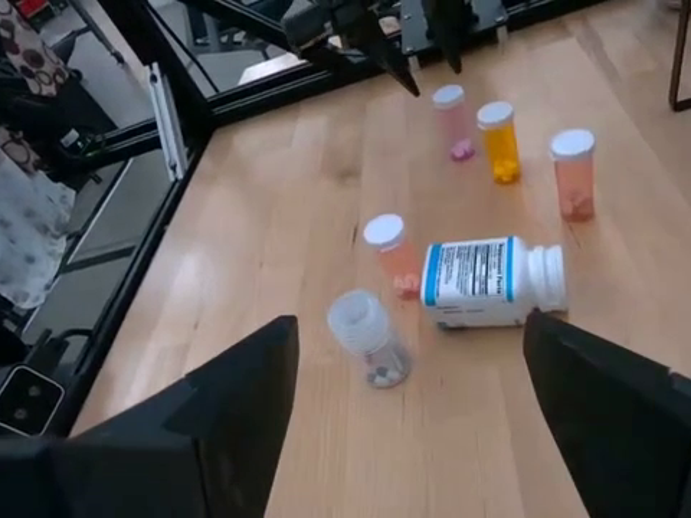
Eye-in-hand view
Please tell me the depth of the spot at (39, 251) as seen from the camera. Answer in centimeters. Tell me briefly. The range from the camera to the spot at (39, 251) is 252.4 cm.
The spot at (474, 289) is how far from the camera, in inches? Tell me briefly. The distance from the camera to the spot at (474, 289) is 10.5 in.
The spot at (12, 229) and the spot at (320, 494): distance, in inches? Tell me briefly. Measured point to point, the spot at (12, 229) and the spot at (320, 494) are 107.5 in apart.
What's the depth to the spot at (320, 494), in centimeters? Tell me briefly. The distance from the camera to the spot at (320, 494) is 26.0 cm.
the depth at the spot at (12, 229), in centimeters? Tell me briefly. Relative to the camera, the spot at (12, 229) sits at a depth of 242.4 cm.
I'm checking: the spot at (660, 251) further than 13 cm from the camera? yep
